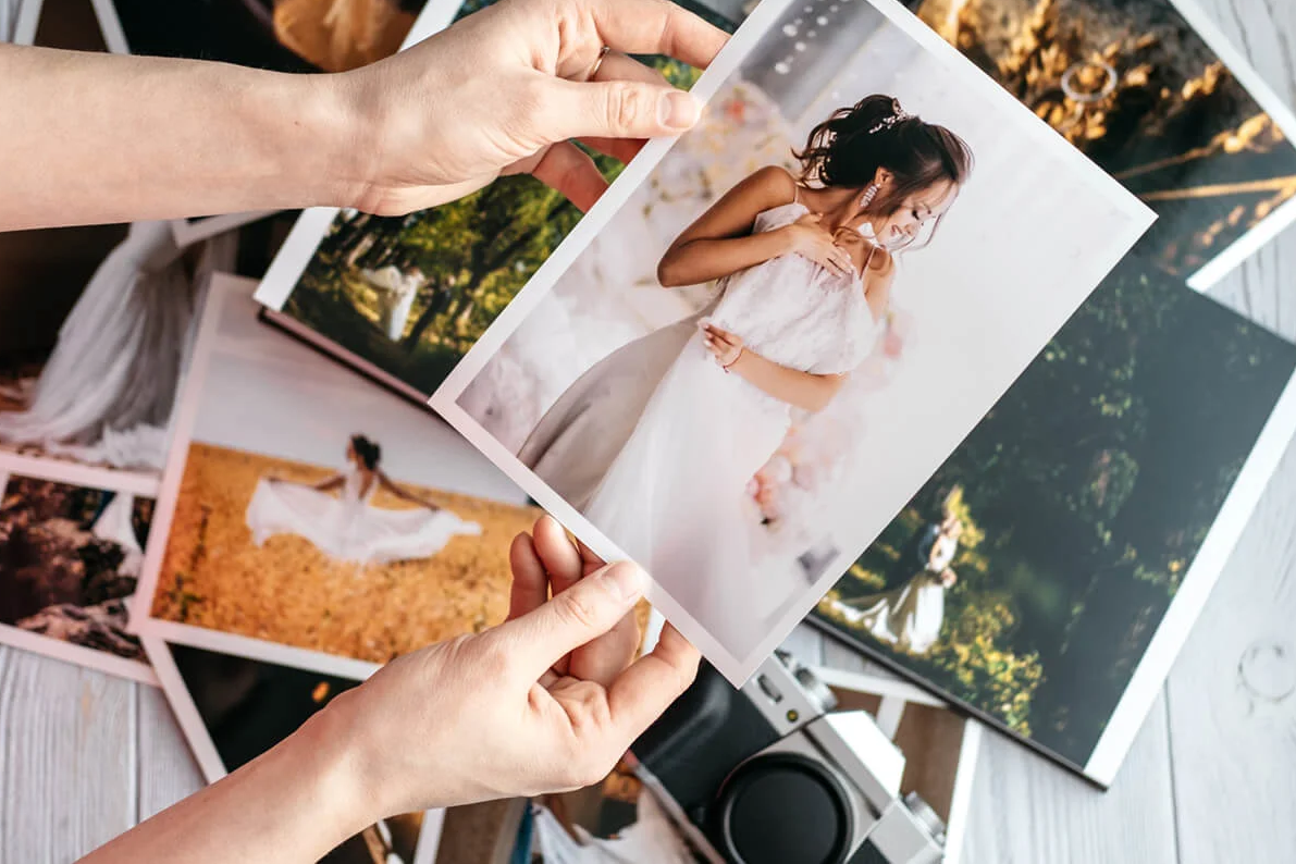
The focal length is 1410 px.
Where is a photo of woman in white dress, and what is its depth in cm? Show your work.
Pixel: (747, 350)
Endpoints: (618, 543), (902, 113)
Apparent span = sqrt((902 - 618)^2 + (543 - 113)^2) = 515 px
Actual span: about 17.6 cm
Depth = focal length * actual span / apparent span = 1410 * 17.6 / 515 = 48.2 cm
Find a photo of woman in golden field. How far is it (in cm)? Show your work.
Pixel: (319, 509)
Endpoints: (182, 415), (492, 625)
Apparent span = sqrt((492 - 182)^2 + (625 - 415)^2) = 374 px
Actual span: about 15.4 cm
Depth = focal length * actual span / apparent span = 1410 * 15.4 / 374 = 58.1 cm
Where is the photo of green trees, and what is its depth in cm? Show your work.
Pixel: (1075, 509)
Endpoints: (952, 696), (1218, 308)
Apparent span = sqrt((1218 - 952)^2 + (696 - 308)^2) = 470 px
Actual span: about 19.0 cm
Depth = focal length * actual span / apparent span = 1410 * 19.0 / 470 = 57.0 cm
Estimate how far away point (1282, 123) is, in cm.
59.6
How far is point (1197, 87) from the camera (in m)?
0.593
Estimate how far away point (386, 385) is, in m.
0.581
